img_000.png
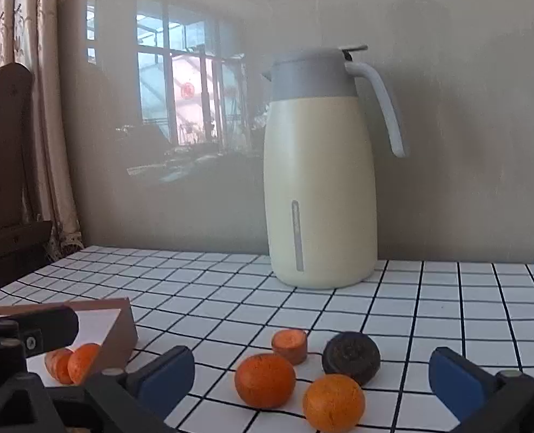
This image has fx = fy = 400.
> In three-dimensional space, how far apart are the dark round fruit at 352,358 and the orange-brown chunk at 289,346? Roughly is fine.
Estimated: 5 cm.
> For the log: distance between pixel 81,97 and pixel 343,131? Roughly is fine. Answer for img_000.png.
Best guess: 57 cm.
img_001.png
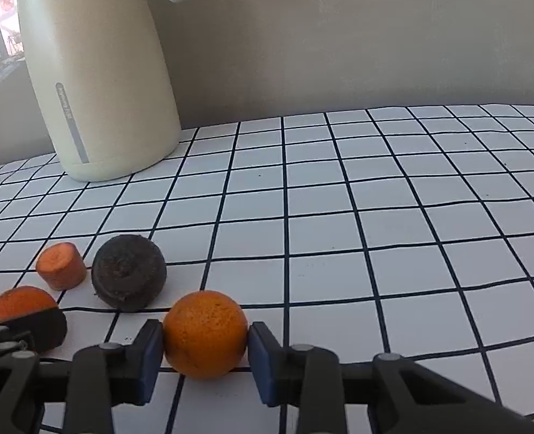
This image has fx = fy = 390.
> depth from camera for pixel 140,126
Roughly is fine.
34 cm or so.
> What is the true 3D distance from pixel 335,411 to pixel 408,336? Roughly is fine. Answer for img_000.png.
That's roughly 14 cm.
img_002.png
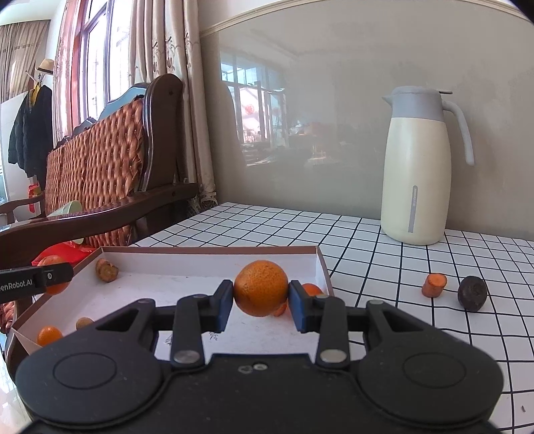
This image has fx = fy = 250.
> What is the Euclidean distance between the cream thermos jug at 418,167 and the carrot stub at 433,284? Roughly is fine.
Around 19 cm.
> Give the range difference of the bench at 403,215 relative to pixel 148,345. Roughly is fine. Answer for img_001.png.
About 14 cm further away.
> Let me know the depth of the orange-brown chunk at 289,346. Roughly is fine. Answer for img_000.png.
Roughly 30 cm.
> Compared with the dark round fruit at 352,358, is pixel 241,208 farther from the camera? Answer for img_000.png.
Yep
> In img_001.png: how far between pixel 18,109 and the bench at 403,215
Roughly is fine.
Looks like 49 cm.
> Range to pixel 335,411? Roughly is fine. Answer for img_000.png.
21 cm from the camera.
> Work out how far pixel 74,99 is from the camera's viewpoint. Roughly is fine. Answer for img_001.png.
30 cm from the camera.
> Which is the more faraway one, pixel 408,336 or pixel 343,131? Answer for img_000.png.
pixel 343,131
